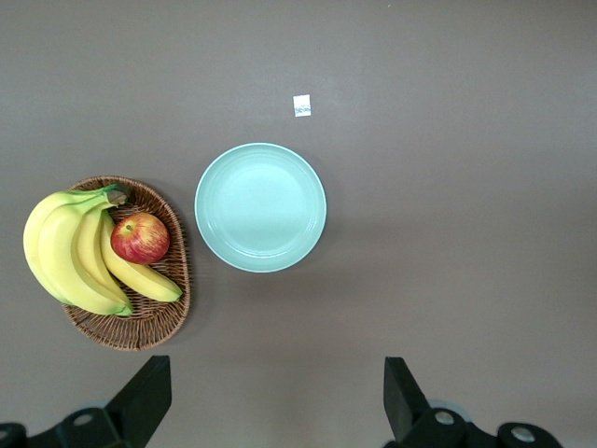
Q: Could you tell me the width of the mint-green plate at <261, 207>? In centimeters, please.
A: 20.0 centimetres
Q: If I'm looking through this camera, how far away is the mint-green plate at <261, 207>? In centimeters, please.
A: 56.6 centimetres
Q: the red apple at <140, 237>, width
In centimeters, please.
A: 7.9 centimetres
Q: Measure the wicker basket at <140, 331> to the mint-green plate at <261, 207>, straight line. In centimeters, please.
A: 28.8 centimetres
